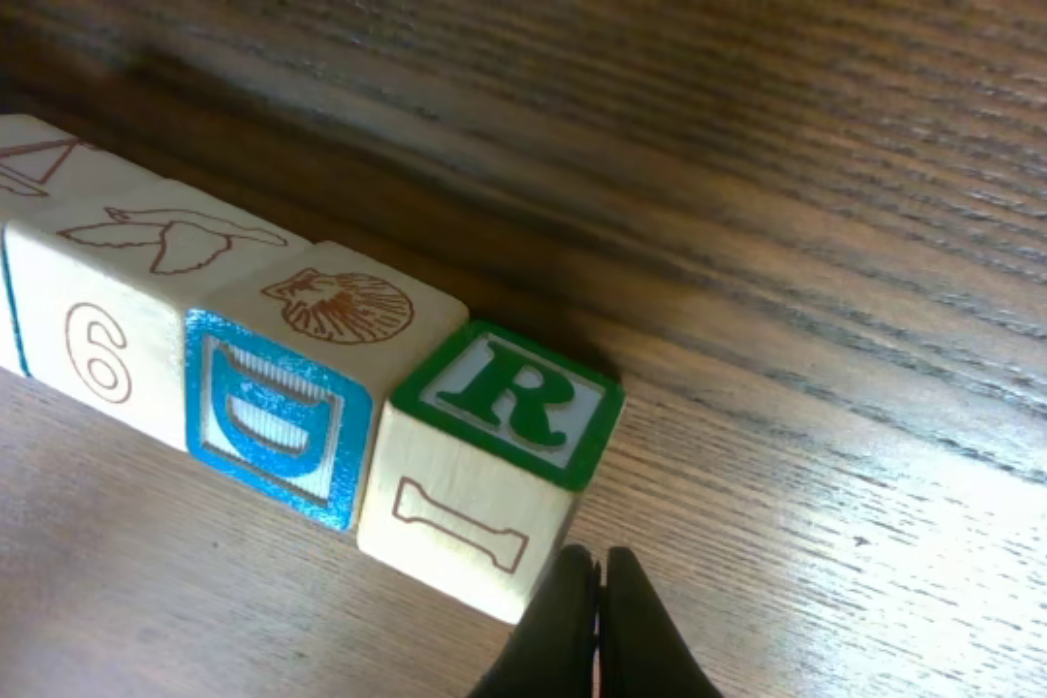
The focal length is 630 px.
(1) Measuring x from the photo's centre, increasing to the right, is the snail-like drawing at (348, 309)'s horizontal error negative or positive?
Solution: negative
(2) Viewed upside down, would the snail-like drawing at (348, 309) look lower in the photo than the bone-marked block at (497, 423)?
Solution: yes
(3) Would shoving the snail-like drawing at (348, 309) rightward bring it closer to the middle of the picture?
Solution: yes
